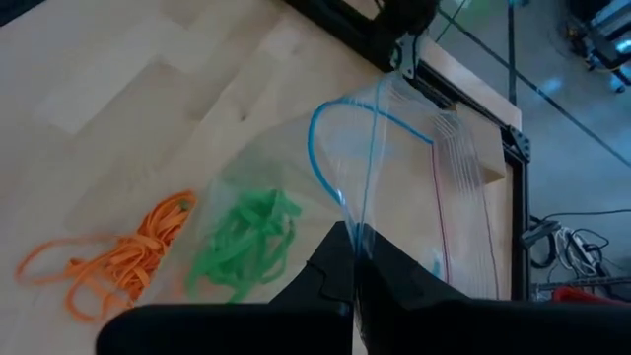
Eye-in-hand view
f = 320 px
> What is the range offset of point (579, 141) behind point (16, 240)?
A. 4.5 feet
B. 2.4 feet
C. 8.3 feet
C. 8.3 feet
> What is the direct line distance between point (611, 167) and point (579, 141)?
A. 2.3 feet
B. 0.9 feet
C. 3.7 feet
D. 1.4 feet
D. 1.4 feet
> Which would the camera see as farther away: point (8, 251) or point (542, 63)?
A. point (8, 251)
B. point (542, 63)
B. point (542, 63)
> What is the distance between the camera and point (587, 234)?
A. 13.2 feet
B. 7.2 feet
B. 7.2 feet
